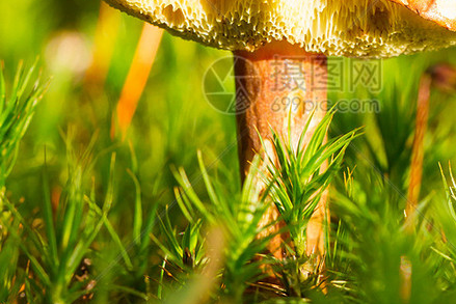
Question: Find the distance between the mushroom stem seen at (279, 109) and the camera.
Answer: roughly 5.5 in

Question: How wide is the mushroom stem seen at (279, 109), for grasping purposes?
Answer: roughly 0.6 in

